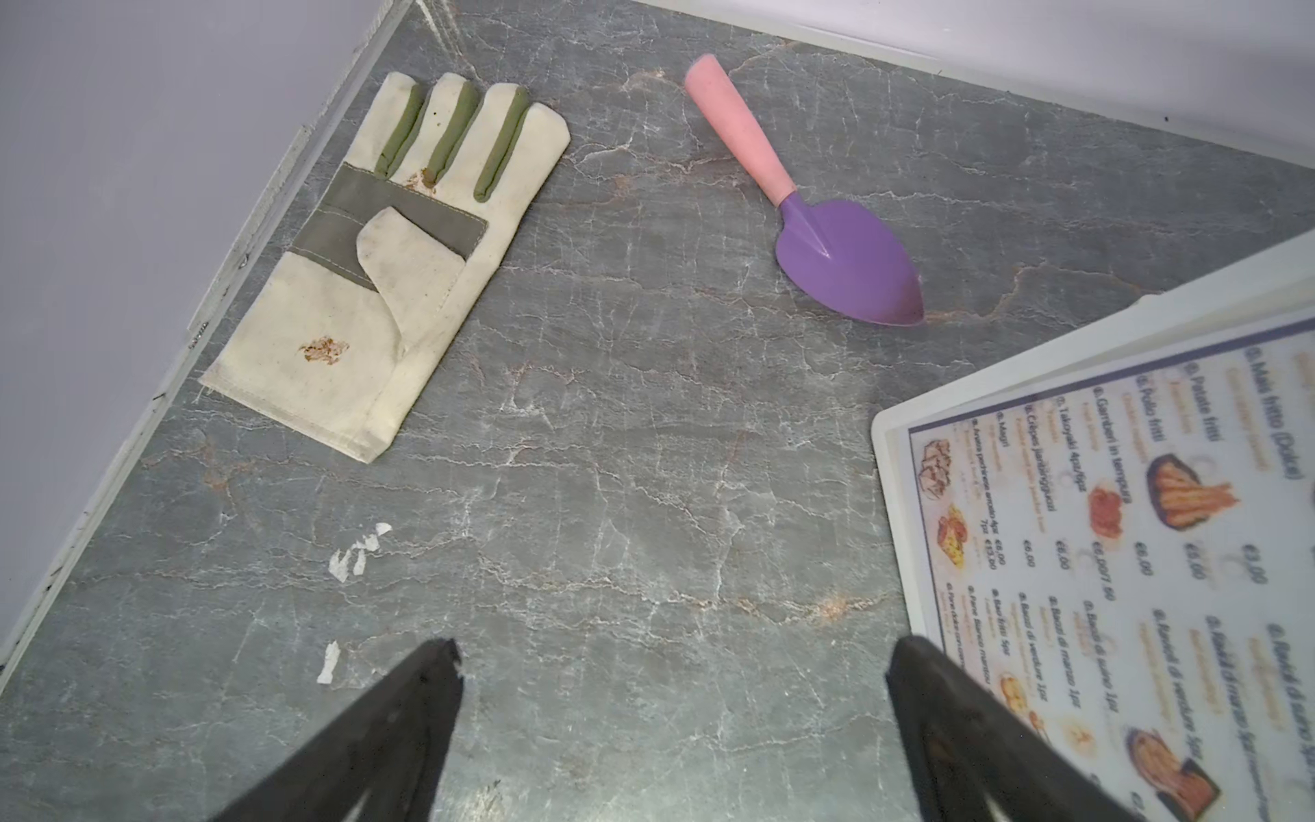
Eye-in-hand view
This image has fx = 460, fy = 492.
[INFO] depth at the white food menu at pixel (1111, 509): 6 inches
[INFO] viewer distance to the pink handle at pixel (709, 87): 12 inches
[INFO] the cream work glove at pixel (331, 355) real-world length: 10 inches
